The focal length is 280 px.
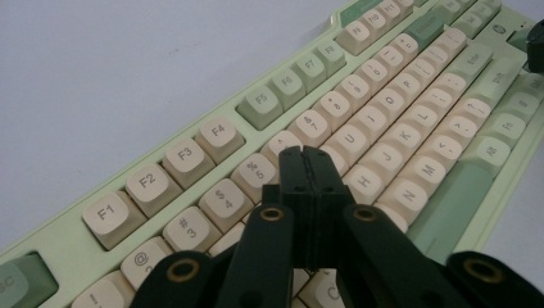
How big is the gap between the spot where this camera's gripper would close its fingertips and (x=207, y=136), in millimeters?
46

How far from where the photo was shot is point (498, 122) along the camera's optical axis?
0.154 metres

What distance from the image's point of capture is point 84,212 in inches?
4.22

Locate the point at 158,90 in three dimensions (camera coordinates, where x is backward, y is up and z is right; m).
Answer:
(-0.194, 0.045, -0.080)

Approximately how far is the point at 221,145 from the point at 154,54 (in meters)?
0.129

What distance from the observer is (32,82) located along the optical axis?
19.4 centimetres

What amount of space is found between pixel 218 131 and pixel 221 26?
14.2 cm

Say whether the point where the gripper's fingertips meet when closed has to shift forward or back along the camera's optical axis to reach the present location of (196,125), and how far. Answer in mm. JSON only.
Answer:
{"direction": "forward", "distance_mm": 26}

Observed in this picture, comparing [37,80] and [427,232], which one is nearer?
[427,232]

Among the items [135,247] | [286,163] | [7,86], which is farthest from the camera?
[7,86]

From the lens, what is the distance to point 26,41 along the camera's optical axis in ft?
0.706

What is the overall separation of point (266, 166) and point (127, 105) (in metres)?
0.118

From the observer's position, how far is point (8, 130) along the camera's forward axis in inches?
6.80

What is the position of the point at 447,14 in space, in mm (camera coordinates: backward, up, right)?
(-203, 103, 128)

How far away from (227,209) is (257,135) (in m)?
0.044

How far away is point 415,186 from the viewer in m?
0.130

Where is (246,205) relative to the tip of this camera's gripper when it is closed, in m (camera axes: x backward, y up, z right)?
(-0.007, -0.015, -0.021)

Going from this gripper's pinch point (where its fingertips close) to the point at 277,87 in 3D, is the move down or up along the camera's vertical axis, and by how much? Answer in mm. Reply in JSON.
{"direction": "up", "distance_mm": 43}

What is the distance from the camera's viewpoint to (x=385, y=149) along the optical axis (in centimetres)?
14.0

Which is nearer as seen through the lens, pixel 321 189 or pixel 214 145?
pixel 321 189

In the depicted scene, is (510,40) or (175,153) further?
(510,40)

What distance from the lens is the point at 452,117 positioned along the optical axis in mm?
155

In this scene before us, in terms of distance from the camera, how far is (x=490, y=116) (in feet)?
0.535

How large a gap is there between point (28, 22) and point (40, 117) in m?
0.109

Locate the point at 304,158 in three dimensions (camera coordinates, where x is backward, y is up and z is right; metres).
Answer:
(-0.094, -0.001, 0.011)

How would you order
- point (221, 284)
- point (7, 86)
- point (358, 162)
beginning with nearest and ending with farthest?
point (221, 284) < point (358, 162) < point (7, 86)

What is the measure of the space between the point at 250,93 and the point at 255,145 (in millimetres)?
27
